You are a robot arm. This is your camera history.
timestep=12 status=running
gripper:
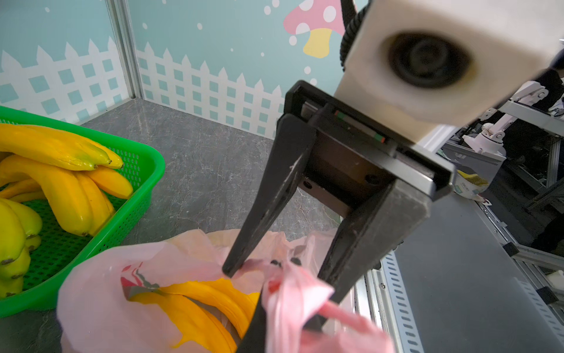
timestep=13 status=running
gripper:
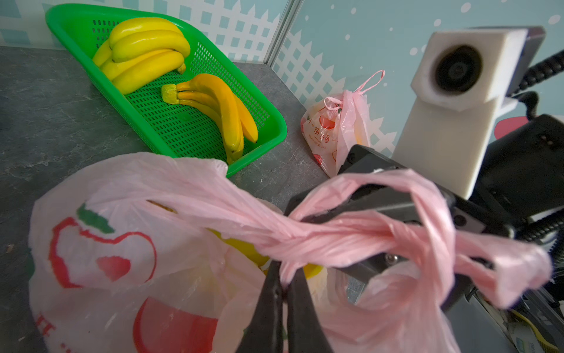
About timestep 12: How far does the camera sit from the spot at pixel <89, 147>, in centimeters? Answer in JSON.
{"estimate_cm": 31}
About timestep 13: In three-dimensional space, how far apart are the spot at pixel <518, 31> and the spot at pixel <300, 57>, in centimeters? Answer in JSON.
{"estimate_cm": 78}
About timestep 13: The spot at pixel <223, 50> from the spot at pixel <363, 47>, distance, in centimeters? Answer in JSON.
{"estimate_cm": 46}
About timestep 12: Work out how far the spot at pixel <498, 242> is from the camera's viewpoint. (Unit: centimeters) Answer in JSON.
{"estimate_cm": 57}
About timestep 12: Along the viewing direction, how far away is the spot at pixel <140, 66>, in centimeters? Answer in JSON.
{"estimate_cm": 66}
